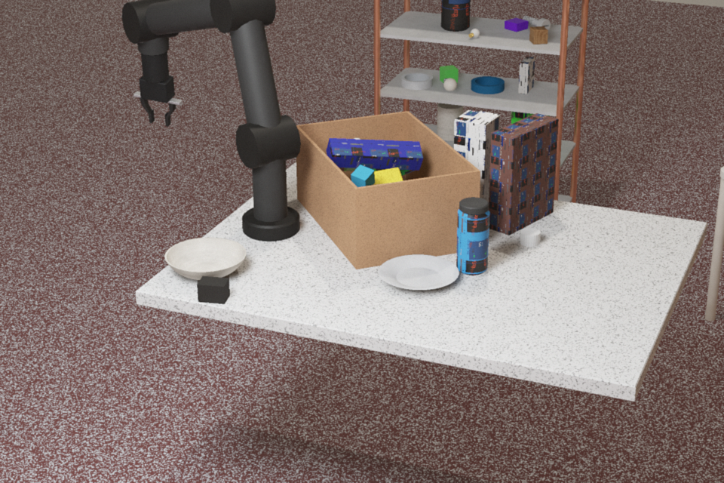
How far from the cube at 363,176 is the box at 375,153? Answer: 0.11 m
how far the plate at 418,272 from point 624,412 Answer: 1.03 m
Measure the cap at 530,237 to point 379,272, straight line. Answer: 0.34 m
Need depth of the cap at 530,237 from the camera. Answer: 2.72 m
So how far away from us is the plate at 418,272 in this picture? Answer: 2.62 m
